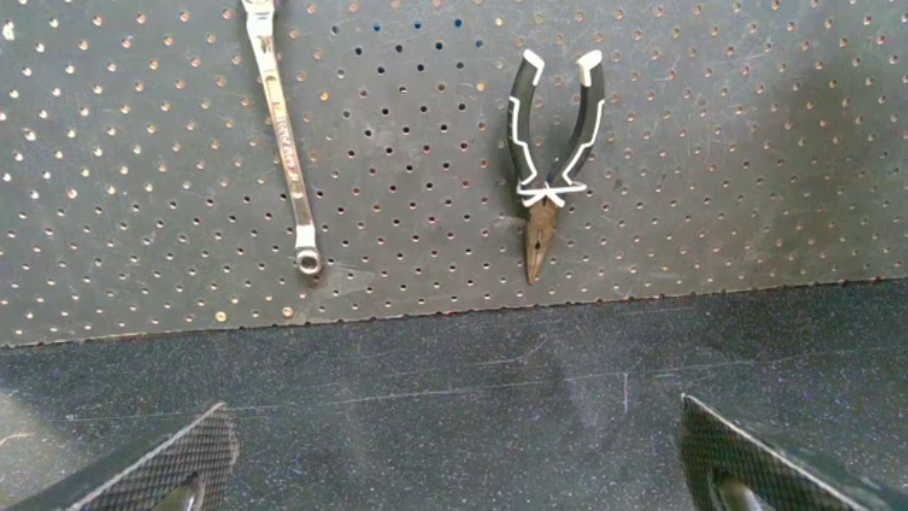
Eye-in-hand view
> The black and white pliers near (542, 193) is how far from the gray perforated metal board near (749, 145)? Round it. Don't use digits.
Sixteen centimetres
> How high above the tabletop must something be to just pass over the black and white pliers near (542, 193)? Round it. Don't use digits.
Nineteen centimetres
